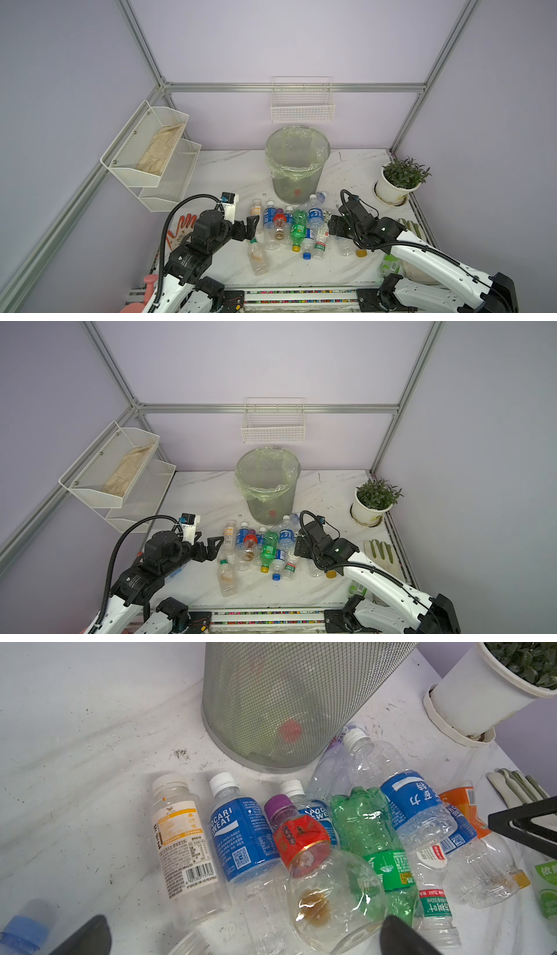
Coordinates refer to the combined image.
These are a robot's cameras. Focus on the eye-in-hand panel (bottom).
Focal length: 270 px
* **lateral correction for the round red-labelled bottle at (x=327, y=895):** Right.
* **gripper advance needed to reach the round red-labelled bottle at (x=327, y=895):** 103 millimeters.
